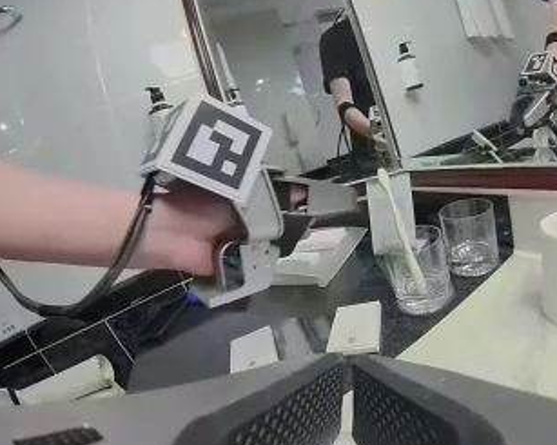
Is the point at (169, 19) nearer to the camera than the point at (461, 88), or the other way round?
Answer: point at (169, 19)
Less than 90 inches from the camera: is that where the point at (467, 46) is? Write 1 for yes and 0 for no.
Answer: 1
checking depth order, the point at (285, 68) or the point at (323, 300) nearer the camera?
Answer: point at (323, 300)
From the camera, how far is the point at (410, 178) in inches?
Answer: 18.4
